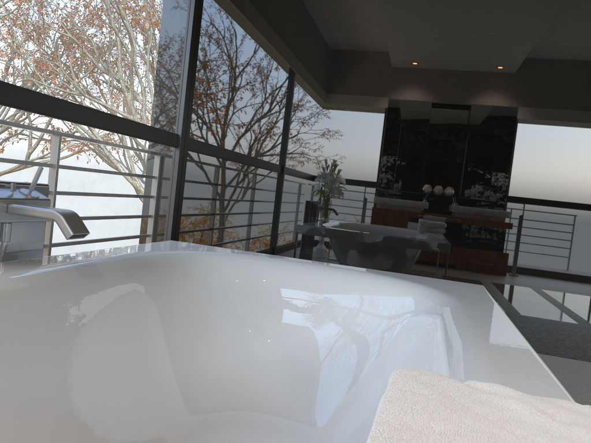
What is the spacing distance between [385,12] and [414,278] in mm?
1966

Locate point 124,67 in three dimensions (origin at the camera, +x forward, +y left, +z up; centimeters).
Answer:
(1737, 581, 505)

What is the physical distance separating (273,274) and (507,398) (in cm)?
160

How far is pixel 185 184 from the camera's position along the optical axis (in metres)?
3.53

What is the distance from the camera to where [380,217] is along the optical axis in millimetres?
3214

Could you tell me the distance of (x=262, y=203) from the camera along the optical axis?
3398 millimetres

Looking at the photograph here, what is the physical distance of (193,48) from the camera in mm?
3483

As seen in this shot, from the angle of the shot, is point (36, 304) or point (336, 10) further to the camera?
point (336, 10)

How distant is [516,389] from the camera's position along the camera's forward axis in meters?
0.81

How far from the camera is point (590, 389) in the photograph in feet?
8.03

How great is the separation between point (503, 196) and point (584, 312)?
2.63ft

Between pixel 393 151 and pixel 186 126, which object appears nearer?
pixel 393 151

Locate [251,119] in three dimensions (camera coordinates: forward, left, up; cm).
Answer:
(341, 29, 65)

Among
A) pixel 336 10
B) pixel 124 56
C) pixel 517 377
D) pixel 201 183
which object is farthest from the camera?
pixel 124 56

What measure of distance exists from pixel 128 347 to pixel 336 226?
76.3 inches

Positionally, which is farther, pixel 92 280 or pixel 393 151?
pixel 393 151

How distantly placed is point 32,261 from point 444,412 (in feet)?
4.44

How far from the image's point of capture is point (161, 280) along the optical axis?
178 cm

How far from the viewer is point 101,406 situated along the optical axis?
52.5 inches

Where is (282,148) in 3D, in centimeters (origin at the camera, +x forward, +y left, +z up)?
(336, 9, 45)

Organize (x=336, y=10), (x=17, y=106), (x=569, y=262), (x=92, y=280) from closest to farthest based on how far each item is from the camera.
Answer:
(x=92, y=280)
(x=17, y=106)
(x=569, y=262)
(x=336, y=10)

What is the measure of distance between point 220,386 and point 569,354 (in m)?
2.22

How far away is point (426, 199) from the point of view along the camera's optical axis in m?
3.14
